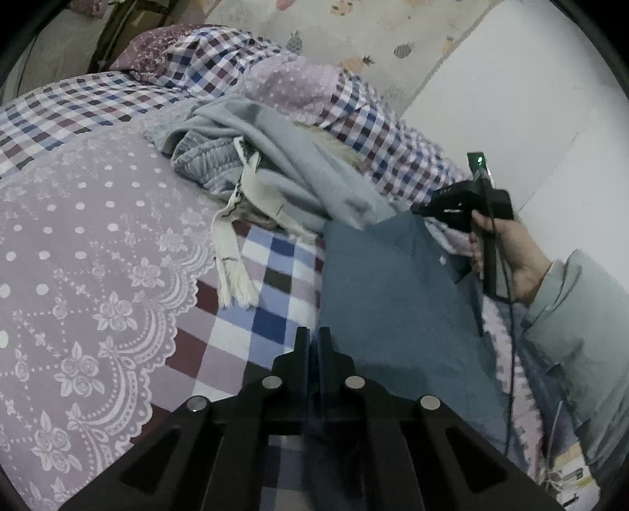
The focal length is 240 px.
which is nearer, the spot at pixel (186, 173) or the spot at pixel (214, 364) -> the spot at pixel (214, 364)
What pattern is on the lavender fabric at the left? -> It has white dots, flowers and a lace-like border.
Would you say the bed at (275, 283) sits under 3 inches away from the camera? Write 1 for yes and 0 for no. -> 0
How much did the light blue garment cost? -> The photo can't show what the garment cost, so I can't tell.
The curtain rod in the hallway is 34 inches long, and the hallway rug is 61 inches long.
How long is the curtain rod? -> 34 inches
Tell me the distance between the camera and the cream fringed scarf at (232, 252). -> 7.7 inches
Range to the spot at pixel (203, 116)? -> 9.2 inches
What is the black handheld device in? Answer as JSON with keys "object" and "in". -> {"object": "black handheld device", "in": "a person's hand"}
